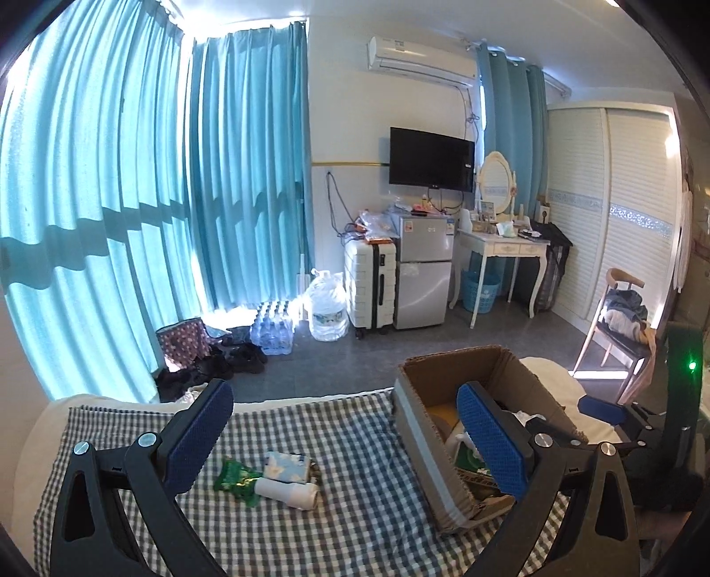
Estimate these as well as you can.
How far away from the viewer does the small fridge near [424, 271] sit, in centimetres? 174.4 centimetres
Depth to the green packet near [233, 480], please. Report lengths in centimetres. 35.7 centimetres
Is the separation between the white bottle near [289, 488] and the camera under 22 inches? yep
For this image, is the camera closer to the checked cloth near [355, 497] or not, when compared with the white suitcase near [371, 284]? yep
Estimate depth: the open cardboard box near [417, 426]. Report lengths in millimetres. 357 millimetres
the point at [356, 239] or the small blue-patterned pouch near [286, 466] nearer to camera the small blue-patterned pouch near [286, 466]
